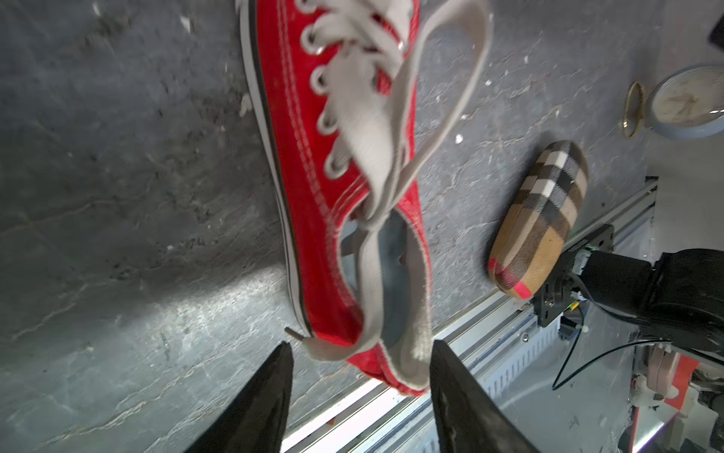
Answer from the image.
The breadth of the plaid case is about 6.1 centimetres.
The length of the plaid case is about 15.4 centimetres.
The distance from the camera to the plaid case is 23.2 centimetres.
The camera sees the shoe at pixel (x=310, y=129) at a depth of 9.9 centimetres.
